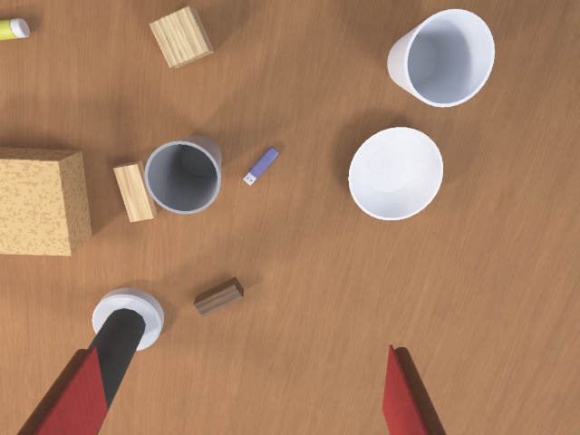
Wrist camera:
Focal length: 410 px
Q1. From the camera, how far is the box at (x=43, y=202)?
1) 0.442 m 2) 0.264 m
A1. 1

Q2. Pick the nearer of the block at (x=181, y=37) and the cup at (x=185, y=174).
1) the cup 2) the block
A2. 2

Q3. Estimate how far from the lens the plug at (x=261, y=165) is.
1) 0.262 m 2) 0.139 m 3) 0.491 m
A3. 3

Q4. How far from the camera would you say the spot at pixel (x=196, y=93) is?
1) 0.466 m 2) 0.044 m 3) 0.213 m 4) 0.097 m
A4. 1

Q5. Quick check: how far is the block at (x=181, y=37) from the cup at (x=185, y=174)?
1) 0.148 m 2) 0.068 m
A5. 1

